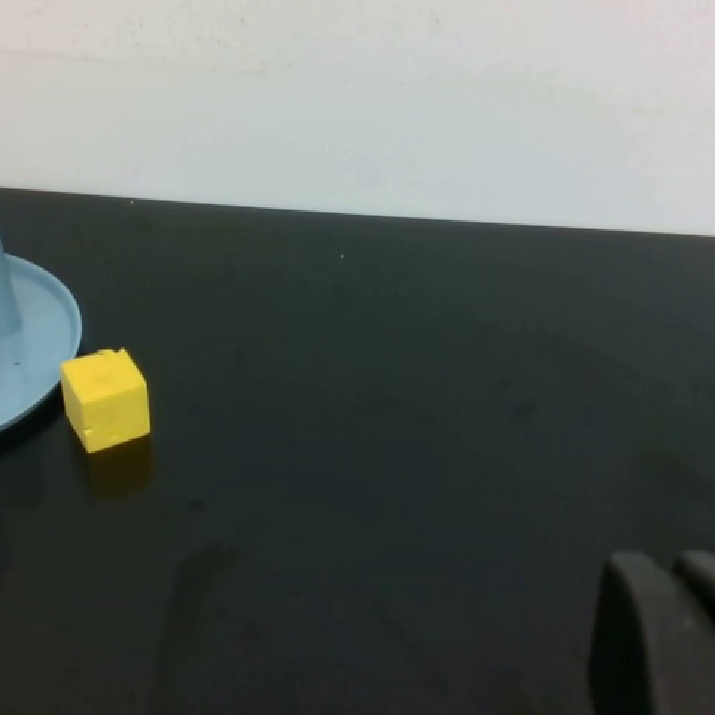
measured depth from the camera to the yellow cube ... 43.4 cm
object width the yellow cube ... 4.5 cm
